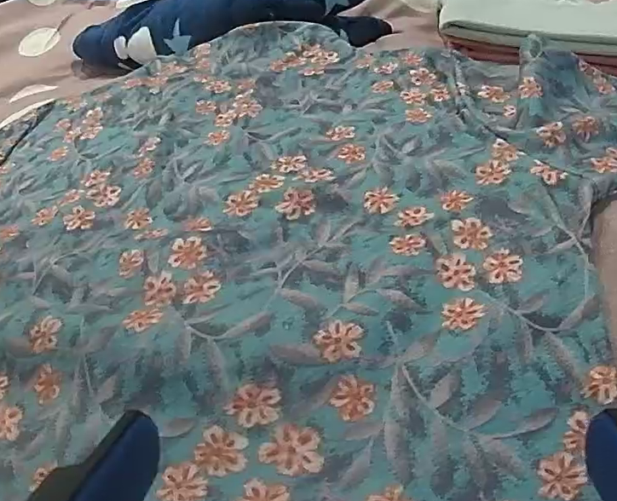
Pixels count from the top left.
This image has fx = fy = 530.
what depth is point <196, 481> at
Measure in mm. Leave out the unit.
171
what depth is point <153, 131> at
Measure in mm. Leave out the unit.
351
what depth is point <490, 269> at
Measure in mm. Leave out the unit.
217
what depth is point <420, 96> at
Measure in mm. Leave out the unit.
335
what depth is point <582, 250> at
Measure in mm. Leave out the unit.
208
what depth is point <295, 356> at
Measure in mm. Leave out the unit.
199
